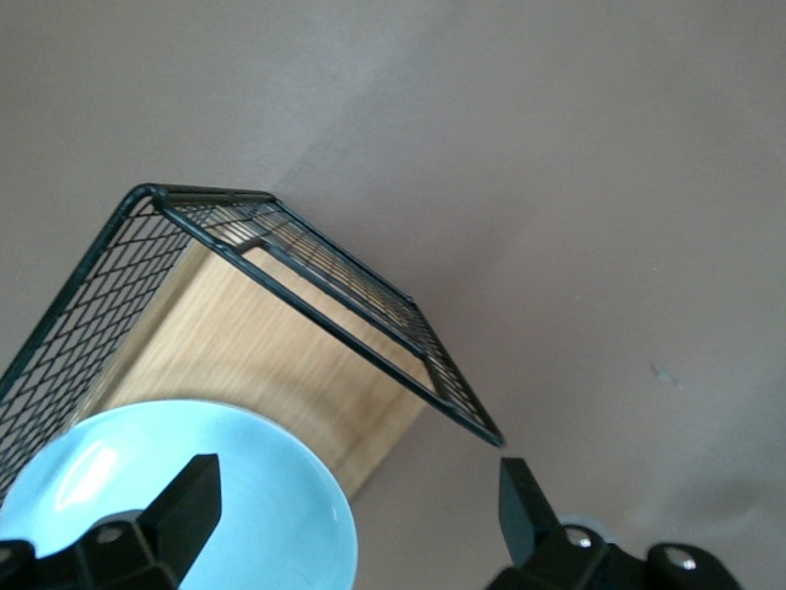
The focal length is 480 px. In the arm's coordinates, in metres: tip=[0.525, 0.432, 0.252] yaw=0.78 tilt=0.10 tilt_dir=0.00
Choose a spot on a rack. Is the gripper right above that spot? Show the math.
Rack: at (306, 277)
Where the gripper would land: (361, 371)
Offset right in the image ≈ -0.023 m
Offset up in the image ≈ 0.059 m
Image right, in the arm's axes = (cos(yaw), sin(yaw)) = (cos(0.78), sin(0.78)) = (0.711, 0.703)
Image up, in the arm's axes = (-sin(yaw), cos(yaw)) = (-0.703, 0.711)
Move = offset right · image right + offset up · image up = -0.023 · (0.711, 0.703) + 0.059 · (-0.703, 0.711) = (-0.058, 0.026) m
Goal = tip + move = (0.525, 0.432) + (-0.058, 0.026) = (0.467, 0.458) m
Length of the move = √((-0.058)² + 0.026²) = 0.064 m
Lined up (within 0.02 m)? 0.064 ≥ 0.02, so no
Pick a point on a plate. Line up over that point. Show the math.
Plate: at (247, 521)
Where the gripper would land: (361, 371)
Offset right in the image ≈ -0.065 m
Offset up in the image ≈ -0.082 m
Image right, in the arm's axes = (cos(yaw), sin(yaw)) = (cos(0.78), sin(0.78)) = (0.711, 0.703)
Image up, in the arm's axes = (-sin(yaw), cos(yaw)) = (-0.703, 0.711)
Move = offset right · image right + offset up · image up = -0.065 · (0.711, 0.703) + (-0.082) · (-0.703, 0.711) = (0.011, -0.104) m
Goal = tip + move = (0.525, 0.432) + (0.011, -0.104) = (0.536, 0.328) m
Length of the move = √(0.011² + (-0.104)²) = 0.105 m
Lined up to begin with (within 0.02 m)? 0.105 ≥ 0.02, so no
